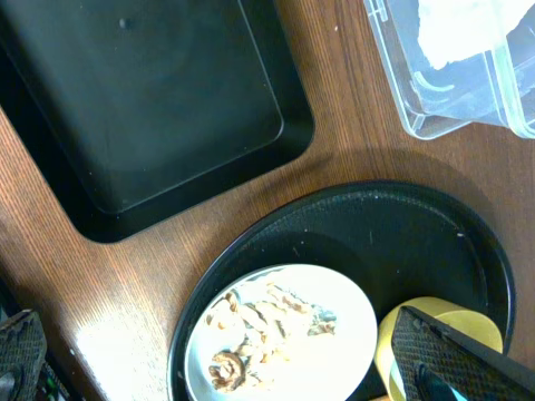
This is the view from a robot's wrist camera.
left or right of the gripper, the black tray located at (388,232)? Right.
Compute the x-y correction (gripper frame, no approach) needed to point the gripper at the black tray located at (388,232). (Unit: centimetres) Right 15.9 cm and down 10.5 cm.
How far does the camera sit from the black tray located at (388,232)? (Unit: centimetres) 34.2 cm.
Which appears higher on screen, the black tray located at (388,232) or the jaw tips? The black tray located at (388,232).
